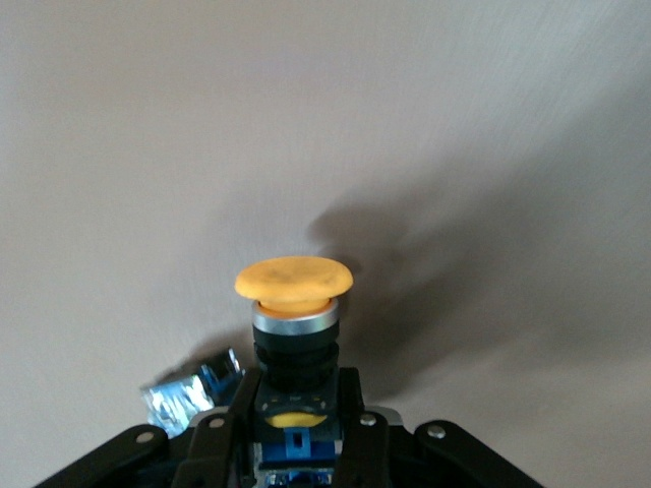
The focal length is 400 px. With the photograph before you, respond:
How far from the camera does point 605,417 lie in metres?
0.144

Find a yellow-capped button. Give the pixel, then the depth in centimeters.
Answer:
(293, 289), 12.1 centimeters

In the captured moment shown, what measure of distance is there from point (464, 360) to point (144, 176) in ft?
0.525

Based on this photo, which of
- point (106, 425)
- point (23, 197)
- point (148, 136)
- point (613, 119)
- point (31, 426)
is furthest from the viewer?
point (31, 426)

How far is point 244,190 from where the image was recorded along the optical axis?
166 millimetres

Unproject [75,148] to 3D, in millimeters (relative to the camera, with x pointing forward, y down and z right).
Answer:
(188, -47, -122)

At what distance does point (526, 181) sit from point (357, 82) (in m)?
0.068

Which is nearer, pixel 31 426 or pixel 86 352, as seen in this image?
pixel 86 352

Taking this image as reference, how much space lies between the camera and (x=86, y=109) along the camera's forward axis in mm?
180

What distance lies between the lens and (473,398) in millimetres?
158

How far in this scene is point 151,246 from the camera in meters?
0.189

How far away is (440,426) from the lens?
0.357ft

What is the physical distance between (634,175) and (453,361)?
0.293 feet

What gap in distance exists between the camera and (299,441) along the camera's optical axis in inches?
4.97

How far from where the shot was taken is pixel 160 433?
0.111 meters

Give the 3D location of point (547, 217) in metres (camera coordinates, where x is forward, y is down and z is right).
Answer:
(0.133, -0.010, 0.075)

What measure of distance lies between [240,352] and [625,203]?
0.164 metres

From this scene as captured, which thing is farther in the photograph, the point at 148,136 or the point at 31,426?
the point at 31,426
